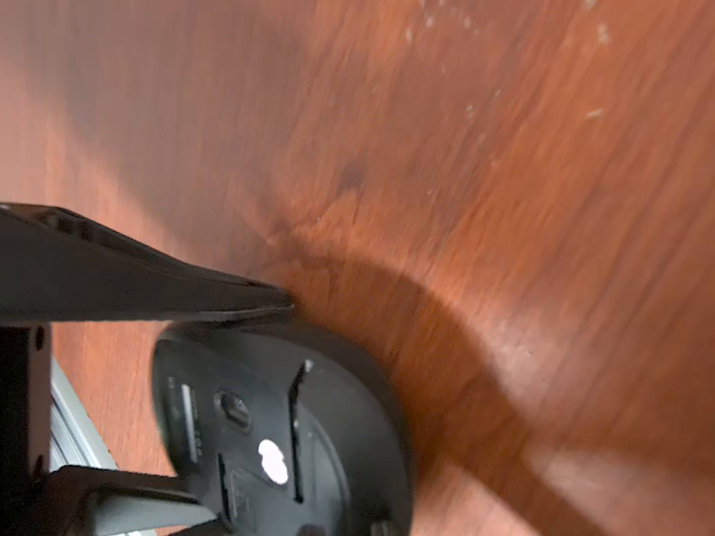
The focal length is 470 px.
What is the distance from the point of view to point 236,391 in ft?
0.384

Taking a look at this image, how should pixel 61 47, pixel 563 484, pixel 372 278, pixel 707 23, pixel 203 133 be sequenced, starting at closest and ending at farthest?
1. pixel 707 23
2. pixel 563 484
3. pixel 372 278
4. pixel 203 133
5. pixel 61 47

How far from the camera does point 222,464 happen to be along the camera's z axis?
126 millimetres

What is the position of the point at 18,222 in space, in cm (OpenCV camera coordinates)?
(-7.1, -0.9, 9.8)

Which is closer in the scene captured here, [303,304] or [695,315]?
[695,315]

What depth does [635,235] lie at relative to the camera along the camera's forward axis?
82mm

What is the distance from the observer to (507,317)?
0.098 meters

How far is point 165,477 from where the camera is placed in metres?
0.152

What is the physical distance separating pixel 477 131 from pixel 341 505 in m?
0.080

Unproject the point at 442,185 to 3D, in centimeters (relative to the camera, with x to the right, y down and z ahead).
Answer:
(1.9, -1.7, 10.6)

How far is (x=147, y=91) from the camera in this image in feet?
0.622

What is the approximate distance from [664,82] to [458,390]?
68 millimetres

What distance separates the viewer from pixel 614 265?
84mm

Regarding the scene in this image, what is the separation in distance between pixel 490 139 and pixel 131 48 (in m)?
0.164

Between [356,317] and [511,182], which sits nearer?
[511,182]

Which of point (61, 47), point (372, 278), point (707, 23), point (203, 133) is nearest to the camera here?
point (707, 23)

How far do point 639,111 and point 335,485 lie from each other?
0.088m

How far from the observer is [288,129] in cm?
13.8

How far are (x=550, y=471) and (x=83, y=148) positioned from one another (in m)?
0.249

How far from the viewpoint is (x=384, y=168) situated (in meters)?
0.116

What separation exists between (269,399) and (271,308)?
1.22 inches

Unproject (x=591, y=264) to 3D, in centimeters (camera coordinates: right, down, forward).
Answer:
(4.4, 0.0, 8.7)

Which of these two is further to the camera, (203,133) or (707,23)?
(203,133)
